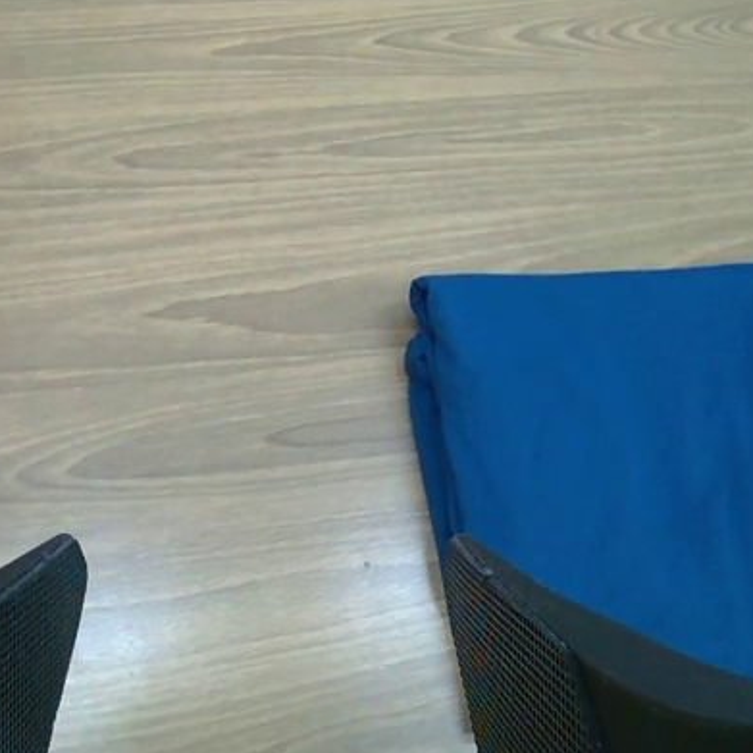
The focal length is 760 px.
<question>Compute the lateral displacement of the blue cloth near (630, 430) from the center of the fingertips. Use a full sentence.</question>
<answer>Centering the tool tip on the blue cloth near (630, 430) calls for a sideways translation of 17.5 cm to the right.</answer>
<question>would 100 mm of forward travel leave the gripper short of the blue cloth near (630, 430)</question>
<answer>yes</answer>
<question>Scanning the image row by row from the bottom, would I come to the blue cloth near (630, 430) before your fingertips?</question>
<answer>No.</answer>
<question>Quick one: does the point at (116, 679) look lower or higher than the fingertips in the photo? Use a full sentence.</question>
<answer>In the photo, the point at (116, 679) appears lower than the fingertips.</answer>
